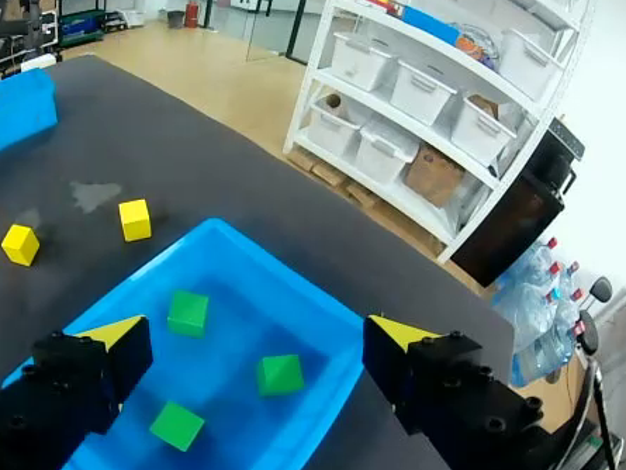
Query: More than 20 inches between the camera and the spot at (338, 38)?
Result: yes
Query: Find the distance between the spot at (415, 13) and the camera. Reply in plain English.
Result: Roughly 38.3 inches.
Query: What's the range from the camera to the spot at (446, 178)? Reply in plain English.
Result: The spot at (446, 178) sits about 57.2 inches away.
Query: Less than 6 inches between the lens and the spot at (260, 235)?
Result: no
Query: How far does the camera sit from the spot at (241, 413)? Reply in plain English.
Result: Depth: 8.3 inches.
